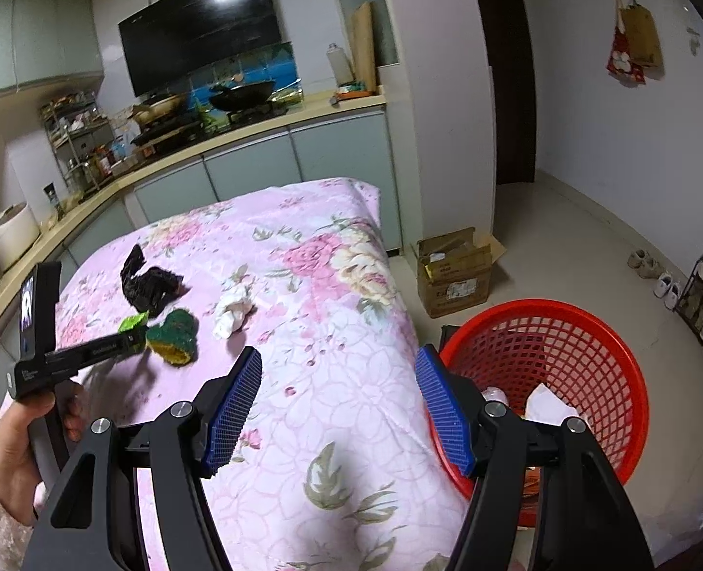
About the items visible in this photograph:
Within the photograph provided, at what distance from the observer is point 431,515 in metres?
0.13

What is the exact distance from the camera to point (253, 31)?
39.33 inches

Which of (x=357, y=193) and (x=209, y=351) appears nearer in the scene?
(x=209, y=351)

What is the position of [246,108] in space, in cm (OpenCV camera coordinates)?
(-46.7, -79.6, 110.6)

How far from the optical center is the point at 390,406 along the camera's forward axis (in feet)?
0.61

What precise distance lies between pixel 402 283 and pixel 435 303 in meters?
0.25

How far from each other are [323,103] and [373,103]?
236mm

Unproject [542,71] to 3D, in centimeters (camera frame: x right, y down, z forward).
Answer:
(135.5, -146.2, 132.9)

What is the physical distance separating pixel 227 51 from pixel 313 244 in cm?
142.6

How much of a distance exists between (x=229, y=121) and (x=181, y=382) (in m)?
1.35

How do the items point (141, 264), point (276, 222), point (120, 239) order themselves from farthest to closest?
point (120, 239) → point (276, 222) → point (141, 264)

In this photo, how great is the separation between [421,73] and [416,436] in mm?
926

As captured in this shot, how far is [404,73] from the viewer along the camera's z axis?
71.6 cm

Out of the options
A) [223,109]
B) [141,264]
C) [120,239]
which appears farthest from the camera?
[223,109]

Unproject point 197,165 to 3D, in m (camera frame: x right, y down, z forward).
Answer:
(-0.605, -0.473, 0.992)

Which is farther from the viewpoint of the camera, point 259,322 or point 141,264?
point 141,264

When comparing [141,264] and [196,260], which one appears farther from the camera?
[196,260]

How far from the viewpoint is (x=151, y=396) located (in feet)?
0.71

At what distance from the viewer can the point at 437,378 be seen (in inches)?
3.76

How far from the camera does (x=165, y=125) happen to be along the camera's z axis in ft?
3.16

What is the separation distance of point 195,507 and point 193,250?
442 millimetres

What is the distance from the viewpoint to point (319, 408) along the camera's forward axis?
19.1 centimetres

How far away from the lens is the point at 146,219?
1.07 metres
